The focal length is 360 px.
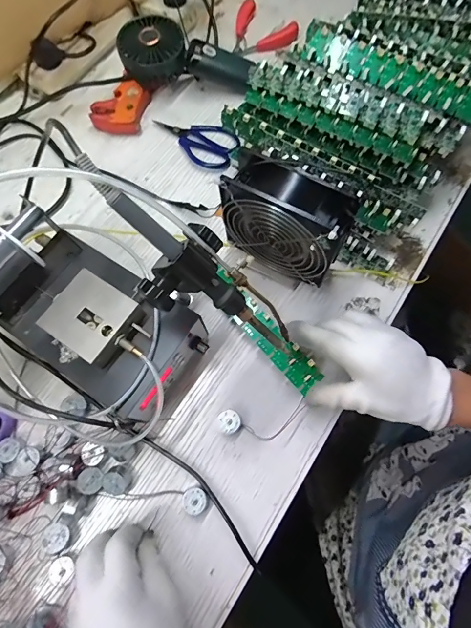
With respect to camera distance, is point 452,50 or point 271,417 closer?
point 271,417

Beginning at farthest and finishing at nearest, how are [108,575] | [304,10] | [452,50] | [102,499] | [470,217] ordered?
[470,217], [304,10], [452,50], [102,499], [108,575]

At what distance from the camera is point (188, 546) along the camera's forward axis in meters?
0.331

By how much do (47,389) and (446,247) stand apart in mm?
849

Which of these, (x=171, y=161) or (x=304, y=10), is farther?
(x=304, y=10)

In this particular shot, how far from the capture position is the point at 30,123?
1.652ft

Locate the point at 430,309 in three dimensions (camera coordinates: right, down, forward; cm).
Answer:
(50.6, -1.2, 93.1)

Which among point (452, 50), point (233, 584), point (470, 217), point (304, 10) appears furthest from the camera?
point (470, 217)

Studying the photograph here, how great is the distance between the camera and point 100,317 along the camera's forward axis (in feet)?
1.020

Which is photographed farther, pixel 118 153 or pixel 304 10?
pixel 304 10

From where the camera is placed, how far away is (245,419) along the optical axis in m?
0.370

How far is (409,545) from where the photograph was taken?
0.280 meters

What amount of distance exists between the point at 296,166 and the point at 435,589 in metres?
0.393

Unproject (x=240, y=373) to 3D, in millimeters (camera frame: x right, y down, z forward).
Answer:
(5, 64, 384)

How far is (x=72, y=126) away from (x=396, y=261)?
1.533 ft

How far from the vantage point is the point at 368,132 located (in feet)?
1.255

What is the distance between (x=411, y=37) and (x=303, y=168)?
23.9 centimetres

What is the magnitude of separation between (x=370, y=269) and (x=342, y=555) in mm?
355

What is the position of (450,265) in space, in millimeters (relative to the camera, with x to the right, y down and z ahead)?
(508, -114, 849)

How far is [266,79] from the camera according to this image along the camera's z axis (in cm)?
40.0

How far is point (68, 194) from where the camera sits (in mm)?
473

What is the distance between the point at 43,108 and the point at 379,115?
1.507 ft

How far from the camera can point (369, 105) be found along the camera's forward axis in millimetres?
377
